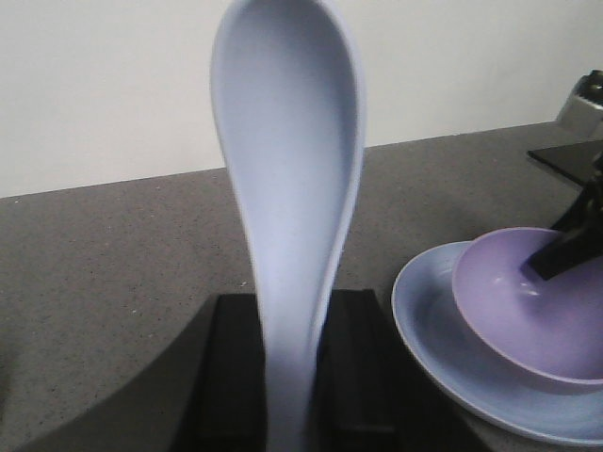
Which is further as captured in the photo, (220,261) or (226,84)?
(220,261)

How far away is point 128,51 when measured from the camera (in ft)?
1.955

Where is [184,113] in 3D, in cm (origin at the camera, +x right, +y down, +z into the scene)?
(-15.1, -13.2, 65.9)

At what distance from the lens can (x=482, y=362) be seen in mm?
389

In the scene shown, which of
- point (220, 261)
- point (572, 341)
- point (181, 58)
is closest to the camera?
point (572, 341)

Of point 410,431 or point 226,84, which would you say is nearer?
point 410,431

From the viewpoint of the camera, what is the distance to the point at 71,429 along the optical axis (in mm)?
63

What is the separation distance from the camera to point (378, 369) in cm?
8.5

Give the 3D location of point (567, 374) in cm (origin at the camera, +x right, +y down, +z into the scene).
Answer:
(21.4, 13.0, 36.4)

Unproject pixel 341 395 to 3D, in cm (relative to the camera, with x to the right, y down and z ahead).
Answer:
(0.8, 3.1, 7.8)

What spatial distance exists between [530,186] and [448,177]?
11.2 centimetres

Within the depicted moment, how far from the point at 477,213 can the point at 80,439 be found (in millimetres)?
607

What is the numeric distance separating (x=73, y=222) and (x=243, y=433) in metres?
0.578

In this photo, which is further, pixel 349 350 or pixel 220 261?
pixel 220 261

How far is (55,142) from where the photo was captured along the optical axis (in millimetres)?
624

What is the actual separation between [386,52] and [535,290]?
428mm

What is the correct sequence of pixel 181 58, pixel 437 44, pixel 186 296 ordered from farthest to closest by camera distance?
pixel 437 44, pixel 181 58, pixel 186 296

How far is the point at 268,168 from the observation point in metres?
0.114

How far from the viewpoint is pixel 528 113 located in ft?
2.791

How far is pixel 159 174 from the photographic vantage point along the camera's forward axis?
0.693 meters

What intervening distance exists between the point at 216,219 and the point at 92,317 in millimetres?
195

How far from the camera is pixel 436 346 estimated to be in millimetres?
402

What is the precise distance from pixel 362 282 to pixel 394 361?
40.5 centimetres
